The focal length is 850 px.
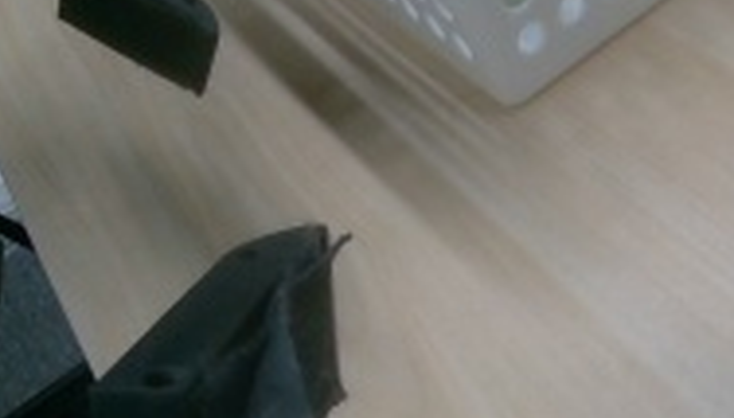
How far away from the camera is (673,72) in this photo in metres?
0.24

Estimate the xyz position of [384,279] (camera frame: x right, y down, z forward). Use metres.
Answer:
(0.006, 0.019, 0.235)

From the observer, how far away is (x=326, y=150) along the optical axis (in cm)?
27.7

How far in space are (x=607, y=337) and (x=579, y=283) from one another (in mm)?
18

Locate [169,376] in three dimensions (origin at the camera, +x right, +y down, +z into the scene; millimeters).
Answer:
(-15, 13, 70)

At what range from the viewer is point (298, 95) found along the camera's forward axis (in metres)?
0.30

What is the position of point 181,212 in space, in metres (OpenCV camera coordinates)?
(-0.057, 0.001, 0.287)

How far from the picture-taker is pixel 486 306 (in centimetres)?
21.5

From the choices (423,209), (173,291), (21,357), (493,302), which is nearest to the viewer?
(493,302)

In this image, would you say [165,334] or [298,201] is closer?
[165,334]

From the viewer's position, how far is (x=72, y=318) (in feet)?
0.92

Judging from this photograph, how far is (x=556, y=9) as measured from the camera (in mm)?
231

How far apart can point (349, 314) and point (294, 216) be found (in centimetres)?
4.4

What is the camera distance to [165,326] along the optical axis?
3.10 inches

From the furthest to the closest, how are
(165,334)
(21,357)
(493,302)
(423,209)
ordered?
(21,357) → (423,209) → (493,302) → (165,334)

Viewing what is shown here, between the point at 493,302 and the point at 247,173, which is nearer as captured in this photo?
the point at 493,302

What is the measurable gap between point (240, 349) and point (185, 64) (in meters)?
0.17

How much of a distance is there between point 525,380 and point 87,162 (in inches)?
7.63

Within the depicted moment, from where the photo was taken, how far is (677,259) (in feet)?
0.65

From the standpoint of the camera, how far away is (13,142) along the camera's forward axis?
35.3 centimetres

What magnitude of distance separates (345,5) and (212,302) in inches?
9.92

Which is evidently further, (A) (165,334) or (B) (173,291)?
(B) (173,291)
